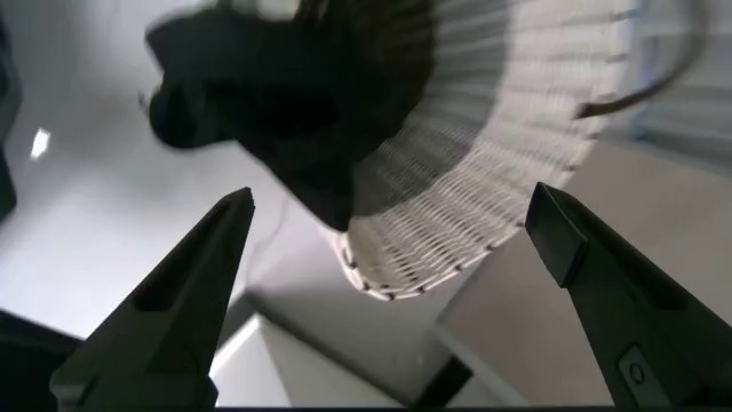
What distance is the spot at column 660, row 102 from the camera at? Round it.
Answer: Maybe 1.23 m.
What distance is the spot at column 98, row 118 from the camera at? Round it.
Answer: Maybe 0.56 m.
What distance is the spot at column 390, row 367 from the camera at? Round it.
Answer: Maybe 1.10 m.
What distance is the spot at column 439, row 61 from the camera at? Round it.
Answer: Maybe 0.59 m.
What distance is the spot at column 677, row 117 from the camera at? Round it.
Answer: Maybe 1.19 m.
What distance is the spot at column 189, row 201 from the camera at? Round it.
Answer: Maybe 0.67 m.
